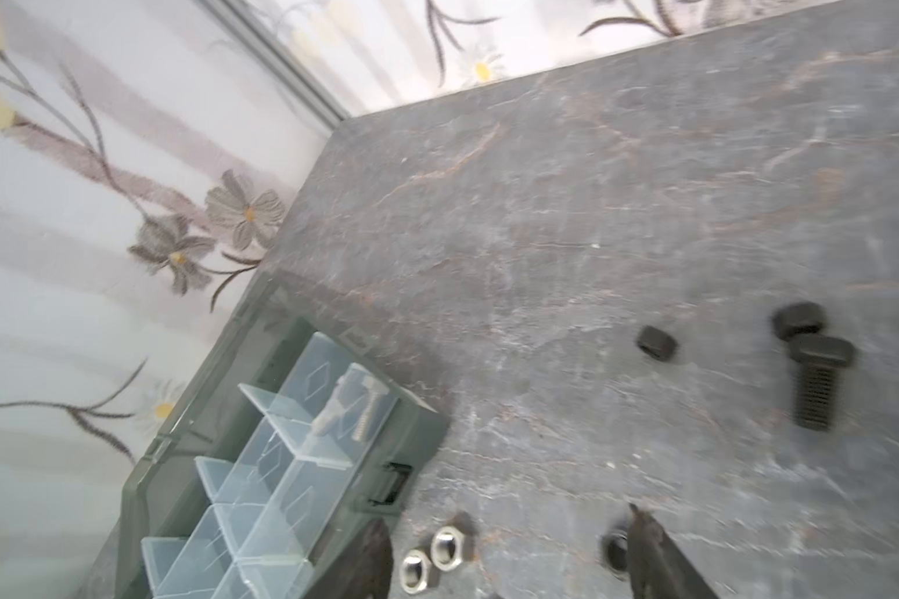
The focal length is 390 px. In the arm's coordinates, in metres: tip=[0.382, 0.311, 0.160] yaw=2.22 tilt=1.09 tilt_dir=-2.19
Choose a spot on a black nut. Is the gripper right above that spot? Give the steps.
Black nut: pixel (615, 550)
Going straight down, the gripper lands at: (648, 553)
Gap right in the picture ≈ -0.017 m
Gap up in the picture ≈ 0.001 m
Picture right, in the arm's axes = (cos(yaw), sin(yaw)) = (cos(2.22), sin(2.22)) = (-0.605, 0.797)
Picture up, in the arm's axes = (-sin(yaw), cos(yaw)) = (-0.797, -0.605)
Move = gap right * picture right + gap up * picture up = -0.017 * (-0.605, 0.797) + 0.001 * (-0.797, -0.605) = (0.009, -0.014) m
Target = tip + move = (0.382, 0.311) + (0.009, -0.014) = (0.391, 0.297) m
Distance to move = sqrt(0.009^2 + (-0.014)^2) = 0.017 m
Lined up (within 0.02 m)? 0.017 < 0.02, so yes
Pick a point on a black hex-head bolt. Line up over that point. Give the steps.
Black hex-head bolt: pixel (815, 382)
Going straight down, the gripper lands at: (648, 553)
Gap right in the picture ≈ 0.092 m
Gap up in the picture ≈ 0.062 m
Picture right, in the arm's axes = (cos(yaw), sin(yaw)) = (cos(2.22), sin(2.22)) = (-0.605, 0.797)
Picture up, in the arm's axes = (-sin(yaw), cos(yaw)) = (-0.797, -0.605)
Move = gap right * picture right + gap up * picture up = 0.092 * (-0.605, 0.797) + 0.062 * (-0.797, -0.605) = (-0.105, 0.036) m
Target = tip + move = (0.382, 0.311) + (-0.105, 0.036) = (0.277, 0.347) m
Distance to move = sqrt((-0.105)^2 + 0.036^2) = 0.111 m
Lined up already (within 0.02 m)? 0.111 >= 0.02, so no
